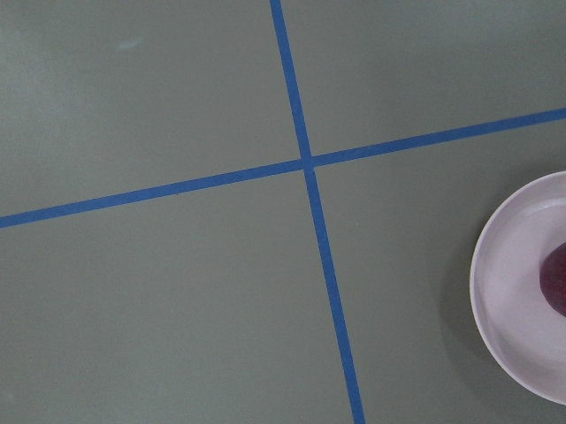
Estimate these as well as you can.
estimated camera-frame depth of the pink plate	35.6 centimeters
